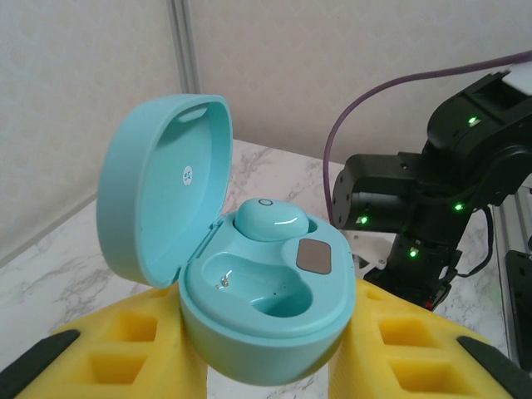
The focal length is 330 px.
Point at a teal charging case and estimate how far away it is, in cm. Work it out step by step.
Location: (268, 301)
Edge pixels: (119, 128), (324, 363)
Apparent span = sqrt((324 - 119)^2 + (363 - 128)^2) = 312 px
Actual span ≈ 7.0 cm
Distance = focal length * actual span / apparent span = 330 * 7.0 / 312 = 7.4 cm
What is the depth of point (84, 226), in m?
0.58
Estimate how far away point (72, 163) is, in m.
0.61
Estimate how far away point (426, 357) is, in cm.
6.2
